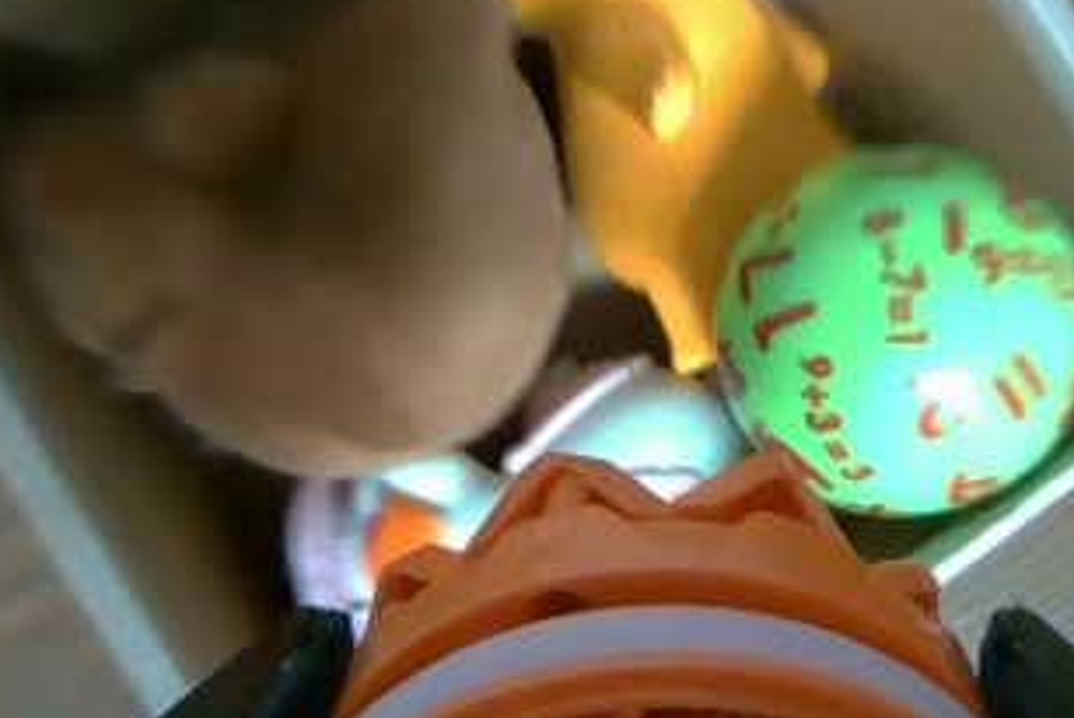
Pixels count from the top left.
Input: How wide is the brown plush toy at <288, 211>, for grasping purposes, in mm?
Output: About 92 millimeters
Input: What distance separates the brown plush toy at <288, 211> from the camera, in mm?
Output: About 203 millimeters
